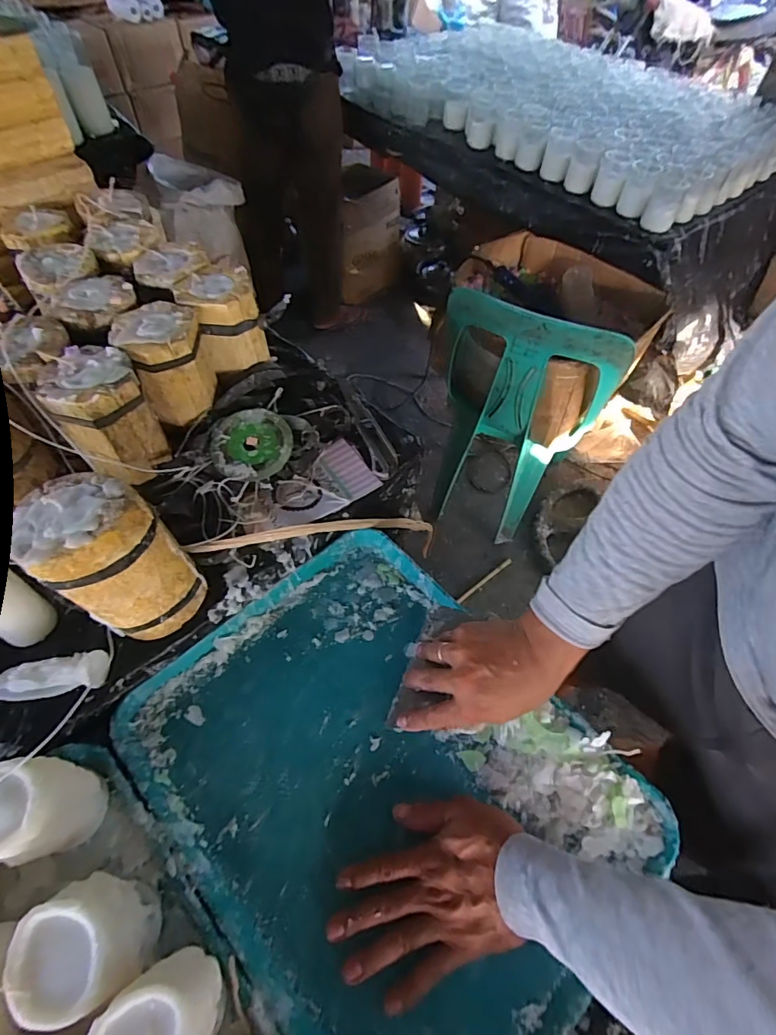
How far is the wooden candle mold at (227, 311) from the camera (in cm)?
60.2
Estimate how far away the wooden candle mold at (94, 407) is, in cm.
51.6
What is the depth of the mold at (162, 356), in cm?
56.7
